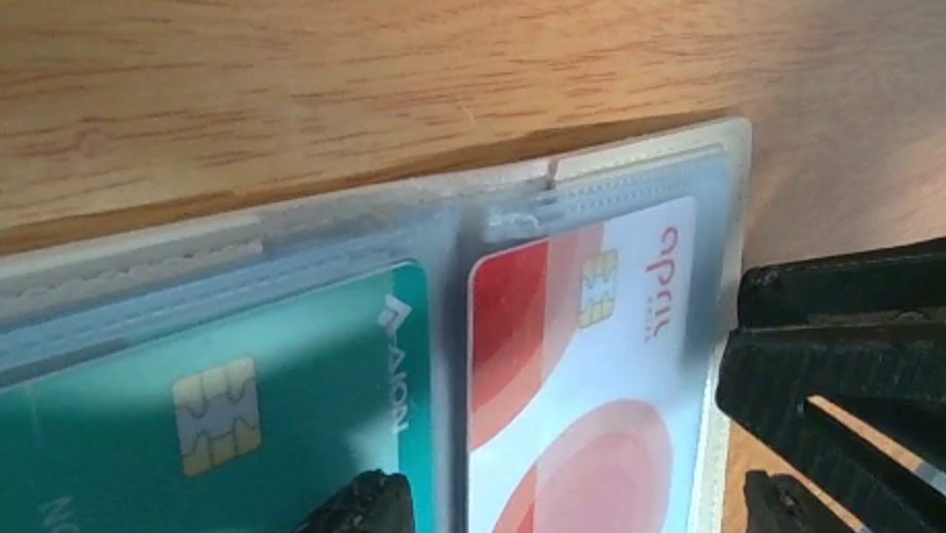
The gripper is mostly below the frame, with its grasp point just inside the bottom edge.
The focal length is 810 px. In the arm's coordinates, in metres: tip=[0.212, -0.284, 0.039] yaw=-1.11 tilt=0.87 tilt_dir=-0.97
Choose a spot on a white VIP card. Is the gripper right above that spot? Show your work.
White VIP card: at (585, 391)
Where the gripper would land: (437, 435)
Error right in the picture: about 0.030 m
Error up in the picture: about -0.006 m (as if seen from straight overhead; perspective puts the point's pixel above the landing spot)
Picture right, in the arm's axes = (cos(yaw), sin(yaw)) = (cos(-1.11), sin(-1.11)) = (0.445, -0.896)
Picture up, in the arm's axes = (-sin(yaw), cos(yaw)) = (0.896, 0.445)
Move = error right * picture right + error up * picture up = 0.030 * (0.445, -0.896) + (-0.006) * (0.896, 0.445) = (0.008, -0.030) m
Goal = tip + move = (0.212, -0.284) + (0.008, -0.030) = (0.220, -0.314) m
Length of the move = sqrt(0.008^2 + (-0.030)^2) = 0.031 m
Lined up (within 0.02 m)? 0.031 >= 0.02, so no
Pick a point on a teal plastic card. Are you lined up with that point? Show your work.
Teal plastic card: at (98, 494)
Where the gripper would land: (437, 435)
Error right in the picture: about -0.042 m
Error up in the picture: about 0.014 m (as if seen from straight overhead; perspective puts the point's pixel below the landing spot)
Picture right, in the arm's axes = (cos(yaw), sin(yaw)) = (cos(-1.11), sin(-1.11)) = (0.445, -0.896)
Picture up, in the arm's axes = (-sin(yaw), cos(yaw)) = (0.896, 0.445)
Move = error right * picture right + error up * picture up = -0.042 * (0.445, -0.896) + 0.014 * (0.896, 0.445) = (-0.006, 0.044) m
Goal = tip + move = (0.212, -0.284) + (-0.006, 0.044) = (0.206, -0.240) m
Length of the move = sqrt((-0.006)^2 + 0.044^2) = 0.044 m
Lined up (within 0.02 m)? 0.044 >= 0.02, so no
